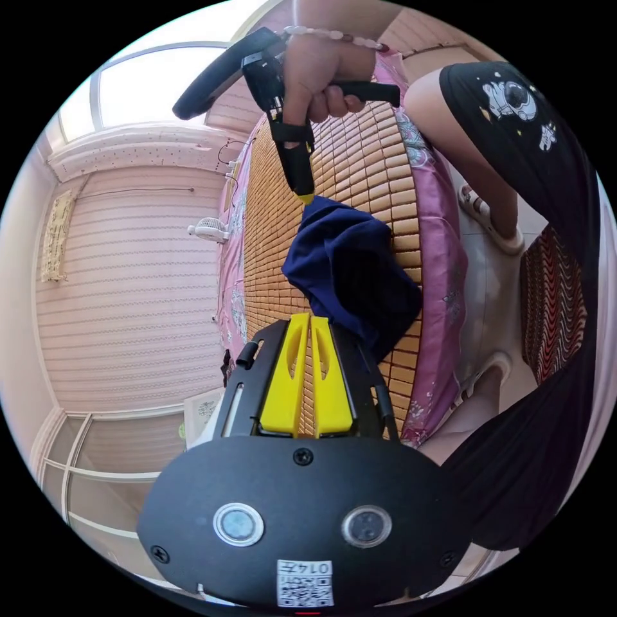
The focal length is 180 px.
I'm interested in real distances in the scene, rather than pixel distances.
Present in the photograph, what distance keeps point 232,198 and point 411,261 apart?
1.46m

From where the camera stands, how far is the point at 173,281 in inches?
64.62

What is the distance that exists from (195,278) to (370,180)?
2.11 m

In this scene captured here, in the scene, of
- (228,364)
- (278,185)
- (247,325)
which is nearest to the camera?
(278,185)

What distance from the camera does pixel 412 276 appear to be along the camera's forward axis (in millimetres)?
235

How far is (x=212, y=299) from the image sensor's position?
193.9 centimetres

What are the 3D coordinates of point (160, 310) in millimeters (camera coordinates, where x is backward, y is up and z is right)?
(-1589, 45, -1688)

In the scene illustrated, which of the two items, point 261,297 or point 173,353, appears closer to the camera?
point 261,297

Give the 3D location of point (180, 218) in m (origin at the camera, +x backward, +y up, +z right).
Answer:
(-1.550, 1.099, -1.509)

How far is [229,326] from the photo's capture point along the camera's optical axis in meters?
1.39

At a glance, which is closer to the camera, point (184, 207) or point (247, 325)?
point (247, 325)

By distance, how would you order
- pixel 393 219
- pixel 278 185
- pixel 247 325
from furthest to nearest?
pixel 247 325 → pixel 278 185 → pixel 393 219

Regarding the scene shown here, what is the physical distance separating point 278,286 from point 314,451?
57.9 cm

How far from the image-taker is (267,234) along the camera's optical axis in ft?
2.11

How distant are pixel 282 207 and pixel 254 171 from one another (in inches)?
20.65

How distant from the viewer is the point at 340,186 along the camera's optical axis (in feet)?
1.04

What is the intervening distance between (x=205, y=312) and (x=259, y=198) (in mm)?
1661

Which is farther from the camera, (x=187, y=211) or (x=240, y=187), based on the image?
(x=187, y=211)

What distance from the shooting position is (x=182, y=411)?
1650mm

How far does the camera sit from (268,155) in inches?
24.20

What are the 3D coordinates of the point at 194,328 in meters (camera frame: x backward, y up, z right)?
(-1.845, -0.163, -1.384)

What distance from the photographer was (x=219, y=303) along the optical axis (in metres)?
1.76

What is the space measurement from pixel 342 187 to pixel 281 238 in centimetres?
28.8
